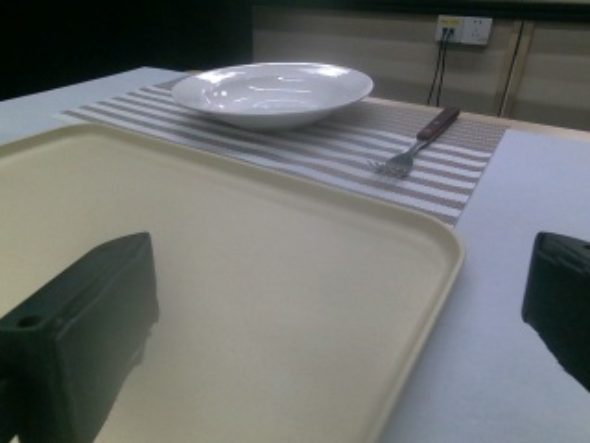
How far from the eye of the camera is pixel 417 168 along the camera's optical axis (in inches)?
12.75

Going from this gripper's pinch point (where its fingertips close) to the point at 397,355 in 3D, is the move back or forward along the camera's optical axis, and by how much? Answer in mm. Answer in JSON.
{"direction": "forward", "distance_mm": 54}

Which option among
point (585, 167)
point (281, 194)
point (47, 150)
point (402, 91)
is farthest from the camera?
point (402, 91)

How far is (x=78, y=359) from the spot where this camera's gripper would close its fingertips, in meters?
0.069

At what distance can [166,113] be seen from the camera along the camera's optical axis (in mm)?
454

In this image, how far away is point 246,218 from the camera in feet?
0.851

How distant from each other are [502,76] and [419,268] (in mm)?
1391

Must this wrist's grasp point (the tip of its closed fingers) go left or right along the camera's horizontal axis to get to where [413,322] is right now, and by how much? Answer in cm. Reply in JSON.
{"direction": "right", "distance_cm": 4.3}

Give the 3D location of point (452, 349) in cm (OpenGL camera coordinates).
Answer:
(6.9, -5.6, -17.2)

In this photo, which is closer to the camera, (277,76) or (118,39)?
(277,76)

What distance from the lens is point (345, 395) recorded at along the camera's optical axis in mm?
151

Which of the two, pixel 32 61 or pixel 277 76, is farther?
pixel 32 61

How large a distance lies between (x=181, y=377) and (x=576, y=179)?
1.021 feet

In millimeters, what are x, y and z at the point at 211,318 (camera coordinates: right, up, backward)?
(-39, -45, -188)

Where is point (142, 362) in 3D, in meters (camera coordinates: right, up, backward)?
(-0.063, -0.059, -0.167)

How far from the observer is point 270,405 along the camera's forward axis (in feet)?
0.490

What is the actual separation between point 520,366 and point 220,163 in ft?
0.786

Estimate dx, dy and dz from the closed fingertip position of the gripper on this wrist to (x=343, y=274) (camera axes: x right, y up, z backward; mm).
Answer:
(15, -21, -99)

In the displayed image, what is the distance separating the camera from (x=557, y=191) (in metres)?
0.287

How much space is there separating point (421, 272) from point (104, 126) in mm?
328

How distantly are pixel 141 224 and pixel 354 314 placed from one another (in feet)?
0.493

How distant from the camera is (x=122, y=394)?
0.155m

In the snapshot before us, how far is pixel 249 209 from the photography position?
269 millimetres

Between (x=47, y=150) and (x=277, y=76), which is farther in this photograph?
(x=277, y=76)

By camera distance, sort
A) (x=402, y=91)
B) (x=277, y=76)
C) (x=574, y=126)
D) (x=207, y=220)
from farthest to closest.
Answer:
(x=402, y=91)
(x=574, y=126)
(x=277, y=76)
(x=207, y=220)

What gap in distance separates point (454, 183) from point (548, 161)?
100 mm

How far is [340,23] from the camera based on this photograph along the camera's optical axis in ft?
4.934
